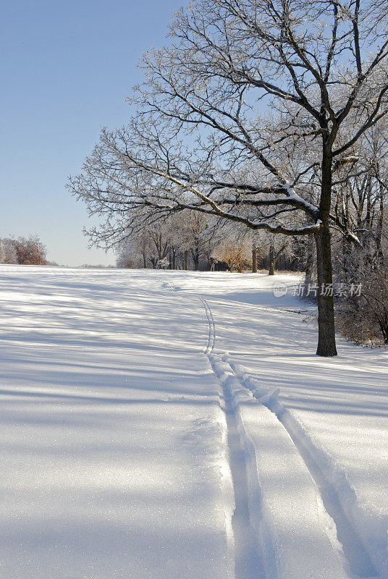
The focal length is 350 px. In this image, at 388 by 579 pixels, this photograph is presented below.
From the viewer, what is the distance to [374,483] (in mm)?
2186

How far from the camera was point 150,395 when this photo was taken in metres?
3.58

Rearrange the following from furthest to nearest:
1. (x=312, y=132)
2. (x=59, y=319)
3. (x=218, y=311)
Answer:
(x=218, y=311) > (x=59, y=319) > (x=312, y=132)

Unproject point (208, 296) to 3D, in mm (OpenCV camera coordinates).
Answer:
(835, 387, 19859)

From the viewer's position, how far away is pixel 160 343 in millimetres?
7598

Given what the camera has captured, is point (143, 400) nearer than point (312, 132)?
Yes

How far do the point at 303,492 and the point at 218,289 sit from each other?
2130 centimetres

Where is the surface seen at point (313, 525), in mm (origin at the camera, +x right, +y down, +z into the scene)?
(621, 1229, 1841)

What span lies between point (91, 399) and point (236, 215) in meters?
5.71

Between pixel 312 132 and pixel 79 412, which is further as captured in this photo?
pixel 312 132

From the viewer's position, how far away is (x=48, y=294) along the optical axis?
505 inches

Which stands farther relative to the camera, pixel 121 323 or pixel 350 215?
pixel 350 215

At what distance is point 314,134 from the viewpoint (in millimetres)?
7438

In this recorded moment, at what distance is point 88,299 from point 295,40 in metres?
9.90

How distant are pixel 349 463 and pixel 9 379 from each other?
126 inches

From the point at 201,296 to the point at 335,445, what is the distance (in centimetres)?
1673

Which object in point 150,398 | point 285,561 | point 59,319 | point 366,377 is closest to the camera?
point 285,561

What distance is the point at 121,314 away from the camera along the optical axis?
1091 centimetres

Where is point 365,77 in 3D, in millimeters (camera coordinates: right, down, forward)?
(3407, -4214, 7023)

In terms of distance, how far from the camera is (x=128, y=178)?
7598 mm

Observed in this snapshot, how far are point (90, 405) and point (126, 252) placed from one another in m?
54.3

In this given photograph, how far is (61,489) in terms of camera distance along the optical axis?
1939 millimetres

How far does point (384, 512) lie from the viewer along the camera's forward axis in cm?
191
